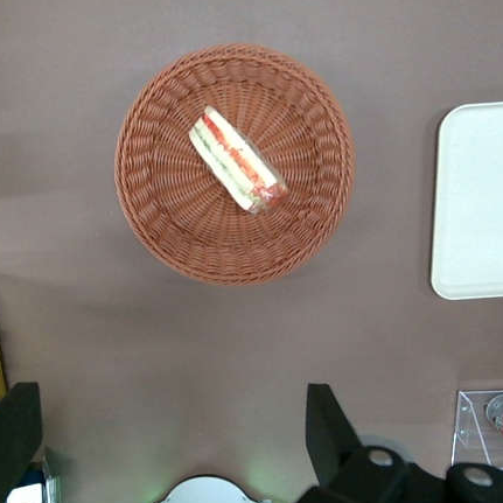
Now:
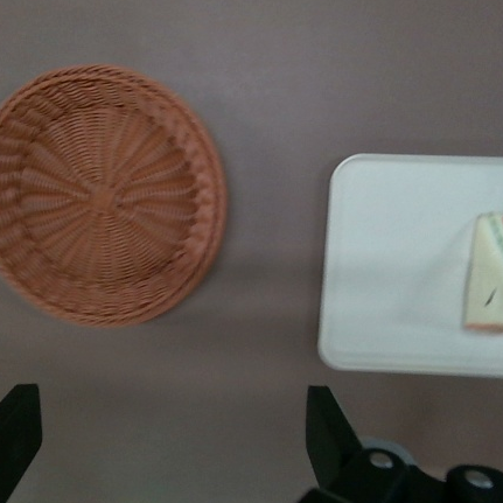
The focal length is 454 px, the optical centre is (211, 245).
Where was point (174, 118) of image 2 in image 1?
[298, 87]
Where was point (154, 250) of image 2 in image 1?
[280, 211]
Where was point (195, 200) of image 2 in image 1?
[317, 161]
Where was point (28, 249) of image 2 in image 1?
[165, 222]
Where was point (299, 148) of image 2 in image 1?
[407, 104]
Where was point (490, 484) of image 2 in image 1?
on the gripper
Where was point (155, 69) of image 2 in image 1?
[271, 42]
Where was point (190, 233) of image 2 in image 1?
[314, 192]
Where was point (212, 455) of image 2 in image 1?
[337, 389]
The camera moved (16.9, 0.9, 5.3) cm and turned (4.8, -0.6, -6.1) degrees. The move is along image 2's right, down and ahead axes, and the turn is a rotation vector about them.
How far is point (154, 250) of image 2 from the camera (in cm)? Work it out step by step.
Match in image 1: (280, 211)
Lens distortion: small
Without the rotation = (280, 211) rotated by (-4.8, 0.6, 6.1) degrees = (286, 257)
Shift in x = 286 - 154 = 132 px
Pixels from centre = 286 - 211 = 75 px
Depth = (focal length × move right - pixels from centre × move ahead) / shift = (454 × 16.9 - 75 × 5.3) / 132 = (7672.6 - 397.5) / 132 = 7275.1 / 132 = 55.1 cm
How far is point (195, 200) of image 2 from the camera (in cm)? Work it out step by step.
Match in image 1: (317, 161)
Lens distortion: small
Without the rotation = (317, 161) rotated by (-4.8, 0.6, 6.1) degrees = (327, 211)
Shift in x = 327 - 195 = 132 px
Pixels from centre = 327 - 211 = 116 px
Depth = (focal length × move right - pixels from centre × move ahead) / shift = (454 × 16.9 - 116 × 5.3) / 132 = (7672.6 - 614.8) / 132 = 7057.8 / 132 = 53.5 cm
